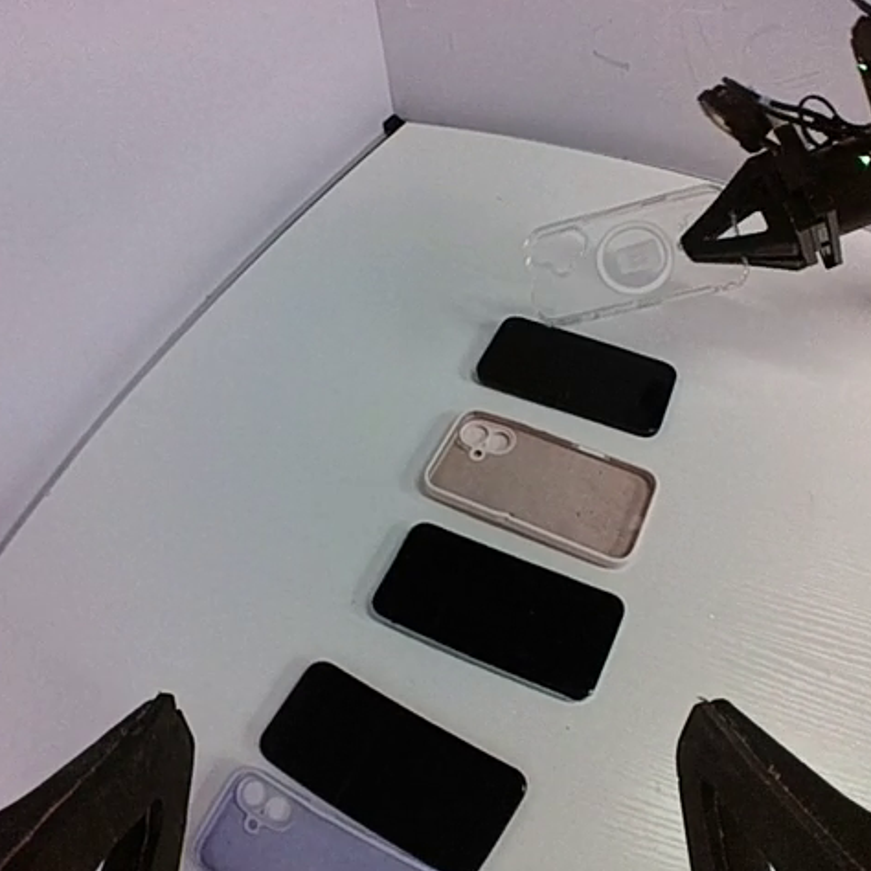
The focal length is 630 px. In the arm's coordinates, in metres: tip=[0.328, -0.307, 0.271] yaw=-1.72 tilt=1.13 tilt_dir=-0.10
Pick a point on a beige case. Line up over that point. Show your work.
Beige case: pixel (500, 471)
Going straight down, the gripper lands at: (494, 823)
Error right in the image ≈ 0.014 m
Error up in the image ≈ 0.230 m
Image right, in the arm's axes = (cos(yaw), sin(yaw)) = (cos(-1.72), sin(-1.72)) = (-0.149, -0.989)
Image up, in the arm's axes = (-sin(yaw), cos(yaw)) = (0.989, -0.149)
Move = error right × image right + error up × image up = 0.014 × (-0.149, -0.989) + 0.230 × (0.989, -0.149) = (0.225, -0.048) m
Target = tip + move = (0.328, -0.307) + (0.225, -0.048) = (0.553, -0.355) m
Length of the move = √(0.225² + (-0.048)²) = 0.230 m
Lined up before the move (within 0.02 m)? 0.230 ≥ 0.02, so no
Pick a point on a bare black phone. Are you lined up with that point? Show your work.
Bare black phone: pixel (491, 609)
Going straight down, the gripper lands at: (494, 823)
Error right in the image ≈ 0.003 m
Error up in the image ≈ 0.128 m
Image right, in the arm's axes = (cos(yaw), sin(yaw)) = (cos(-1.72), sin(-1.72)) = (-0.149, -0.989)
Image up, in the arm's axes = (-sin(yaw), cos(yaw)) = (0.989, -0.149)
Move = error right × image right + error up × image up = 0.003 × (-0.149, -0.989) + 0.128 × (0.989, -0.149) = (0.126, -0.022) m
Target = tip + move = (0.328, -0.307) + (0.126, -0.022) = (0.454, -0.329) m
Length of the move = √(0.126² + (-0.022)²) = 0.128 m
Lined up (within 0.02 m)? 0.128 ≥ 0.02, so no
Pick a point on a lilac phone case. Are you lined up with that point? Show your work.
Lilac phone case: pixel (260, 831)
Going straight down, the gripper lands at: (494, 823)
Error right in the image ≈ -0.134 m
Error up in the image ≈ -0.010 m
Image right, in the arm's axes = (cos(yaw), sin(yaw)) = (cos(-1.72), sin(-1.72)) = (-0.149, -0.989)
Image up, in the arm's axes = (-sin(yaw), cos(yaw)) = (0.989, -0.149)
Move = error right × image right + error up × image up = -0.134 × (-0.149, -0.989) + (-0.010) × (0.989, -0.149) = (0.010, 0.134) m
Target = tip + move = (0.328, -0.307) + (0.010, 0.134) = (0.338, -0.173) m
Length of the move = √(0.010² + 0.134²) = 0.134 m
Lined up (within 0.02 m)? 0.134 ≥ 0.02, so no
